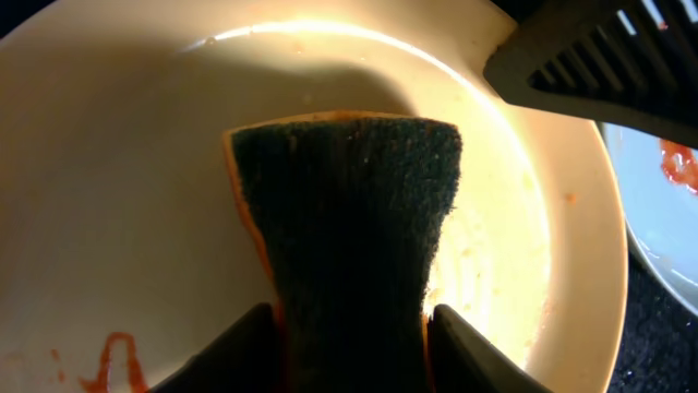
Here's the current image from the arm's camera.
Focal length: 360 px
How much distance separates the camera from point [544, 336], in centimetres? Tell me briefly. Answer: From the viewpoint of this photo, point [544, 336] is 12.5 cm away.
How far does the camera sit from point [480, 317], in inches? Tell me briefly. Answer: From the lens, point [480, 317] is about 4.8 in away.
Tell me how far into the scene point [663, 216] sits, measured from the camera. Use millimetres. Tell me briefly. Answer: Point [663, 216] appears at a camera distance of 133 mm.
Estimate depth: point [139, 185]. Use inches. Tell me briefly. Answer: Along the camera's viewing axis, point [139, 185] is 3.5 in out.
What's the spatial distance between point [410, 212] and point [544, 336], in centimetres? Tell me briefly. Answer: As the crow flies, point [410, 212] to point [544, 336] is 9.0 cm.
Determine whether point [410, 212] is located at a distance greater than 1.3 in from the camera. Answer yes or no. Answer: Yes
